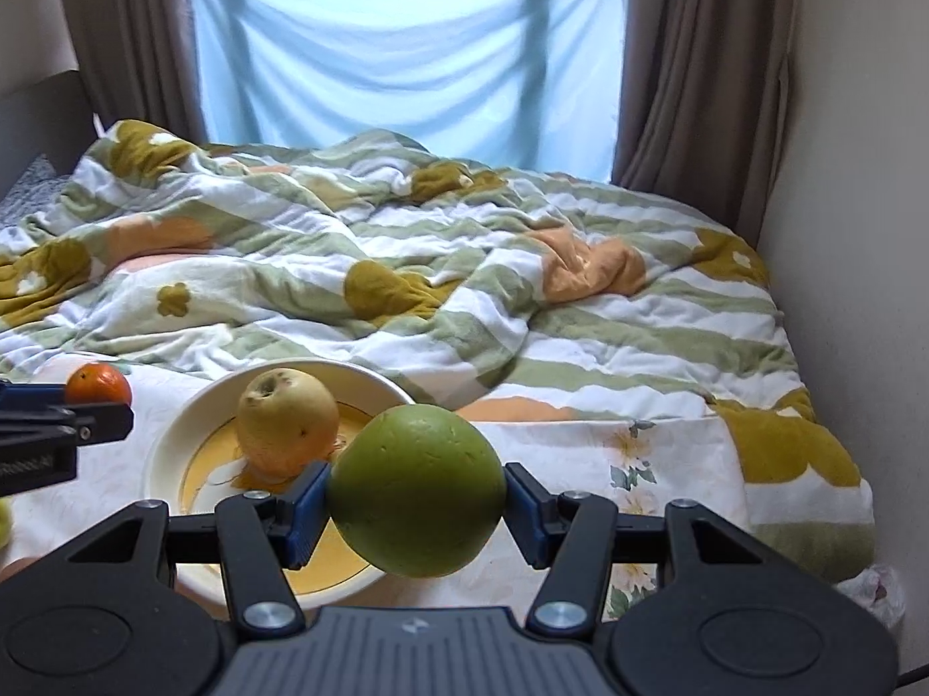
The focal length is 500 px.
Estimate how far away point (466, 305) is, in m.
0.68
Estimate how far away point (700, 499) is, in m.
0.30
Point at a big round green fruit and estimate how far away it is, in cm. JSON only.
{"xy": [414, 493], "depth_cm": 11.2}
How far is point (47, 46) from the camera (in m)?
1.06
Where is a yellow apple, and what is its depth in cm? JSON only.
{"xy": [286, 415], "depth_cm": 29.8}
